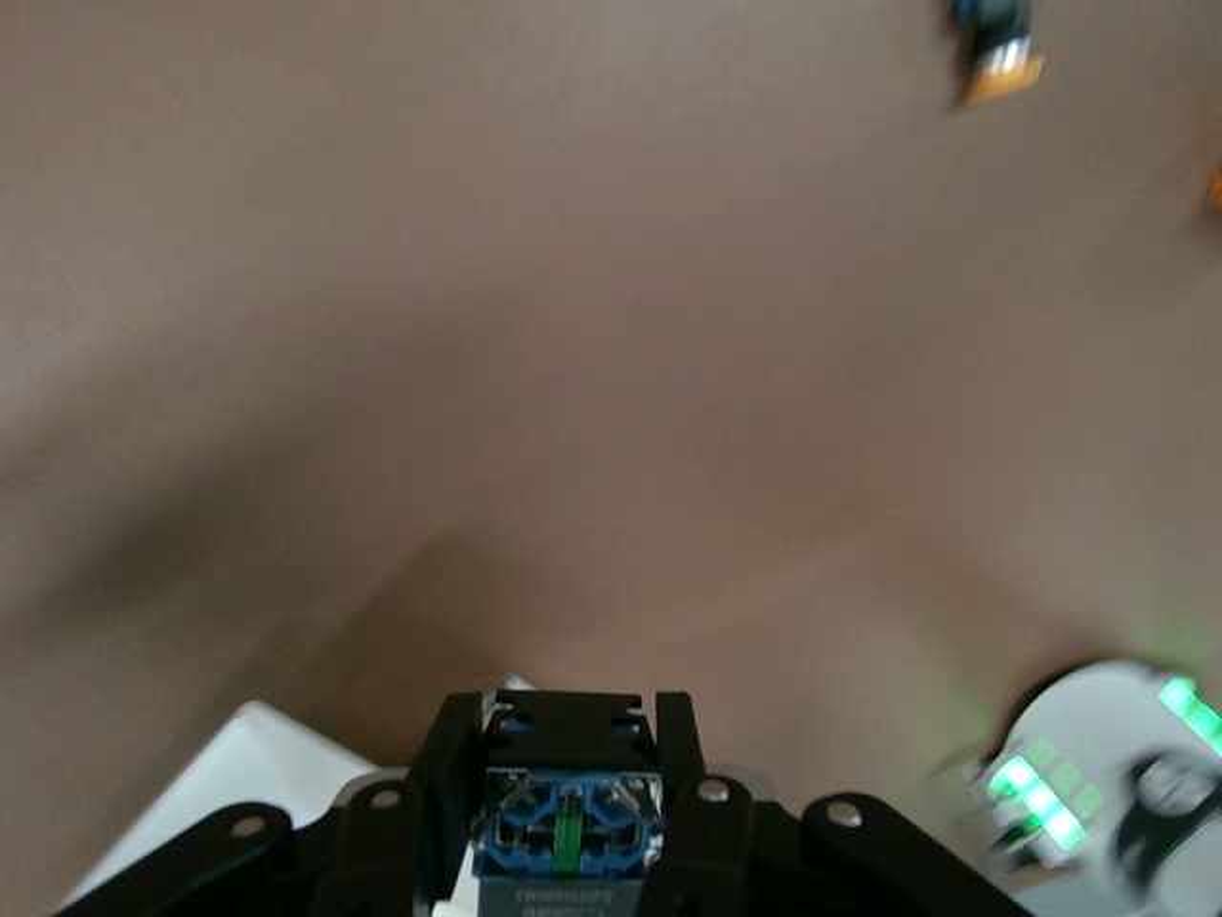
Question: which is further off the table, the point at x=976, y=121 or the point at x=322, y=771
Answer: The point at x=322, y=771

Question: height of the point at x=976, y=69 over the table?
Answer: Approx. 0.6 inches

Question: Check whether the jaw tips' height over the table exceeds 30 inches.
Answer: No

